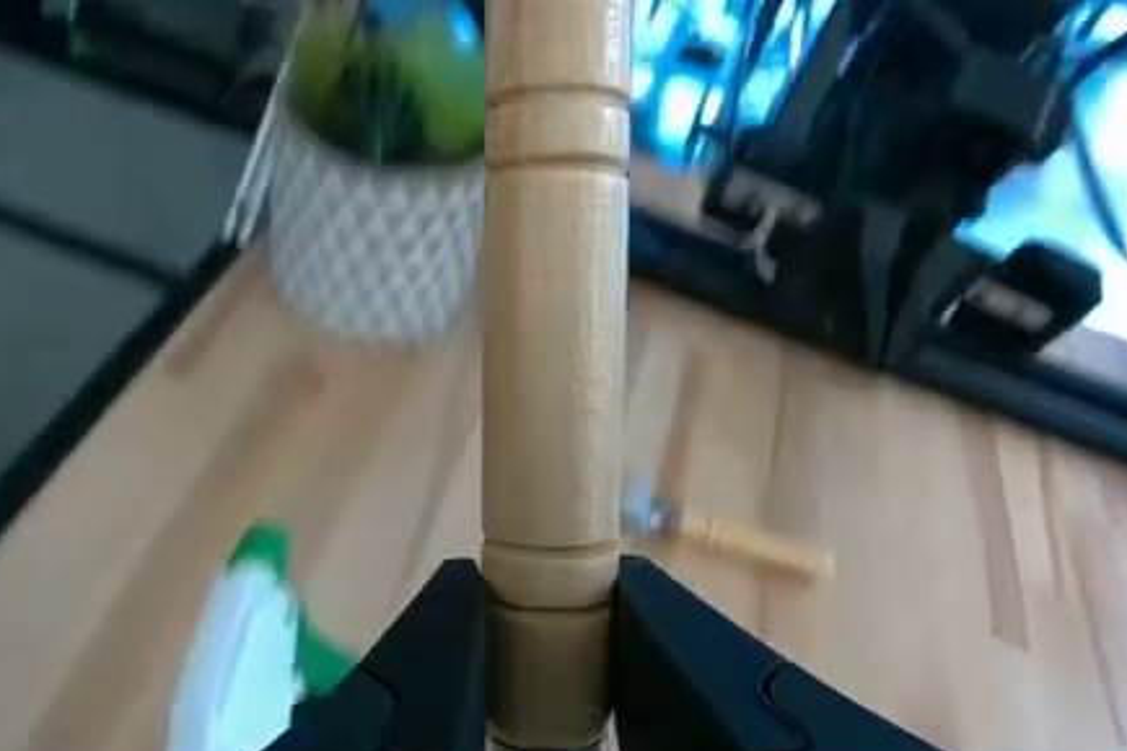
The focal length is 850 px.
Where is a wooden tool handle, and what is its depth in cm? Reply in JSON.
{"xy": [786, 558], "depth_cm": 47.7}
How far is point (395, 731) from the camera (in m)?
0.064
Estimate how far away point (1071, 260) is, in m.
0.385
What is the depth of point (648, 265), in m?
0.604
